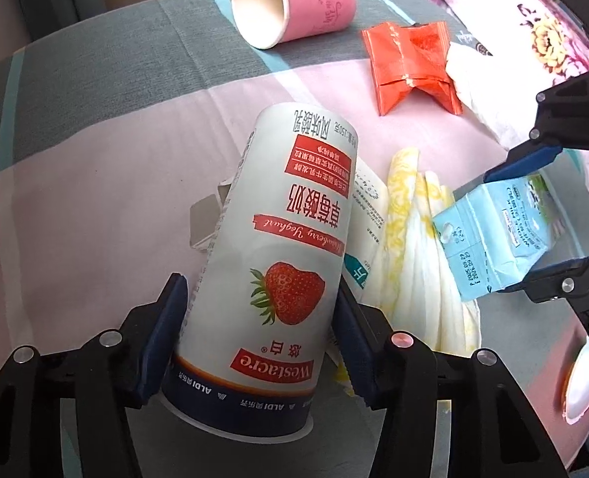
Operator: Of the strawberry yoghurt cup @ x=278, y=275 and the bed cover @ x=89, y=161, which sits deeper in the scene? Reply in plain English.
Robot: Given the strawberry yoghurt cup @ x=278, y=275 and the bed cover @ x=89, y=161, the farther one from the lens is the bed cover.
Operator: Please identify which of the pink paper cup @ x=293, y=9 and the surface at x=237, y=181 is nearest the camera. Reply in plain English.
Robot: Out of the pink paper cup @ x=293, y=9 and the surface at x=237, y=181, closest to the camera is the surface at x=237, y=181.
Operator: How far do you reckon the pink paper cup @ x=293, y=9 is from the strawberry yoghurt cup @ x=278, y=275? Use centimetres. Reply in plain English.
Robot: The estimated distance from the strawberry yoghurt cup @ x=278, y=275 to the pink paper cup @ x=293, y=9 is 18 cm.
